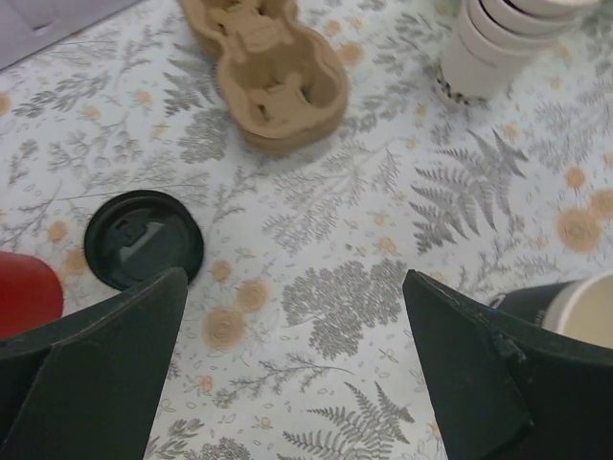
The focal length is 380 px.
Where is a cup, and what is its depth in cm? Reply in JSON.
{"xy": [477, 69], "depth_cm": 32.7}
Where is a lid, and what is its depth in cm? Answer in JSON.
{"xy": [144, 234], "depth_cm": 33.6}
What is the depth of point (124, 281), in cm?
31.8
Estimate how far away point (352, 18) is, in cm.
42.2
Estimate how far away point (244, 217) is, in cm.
38.0
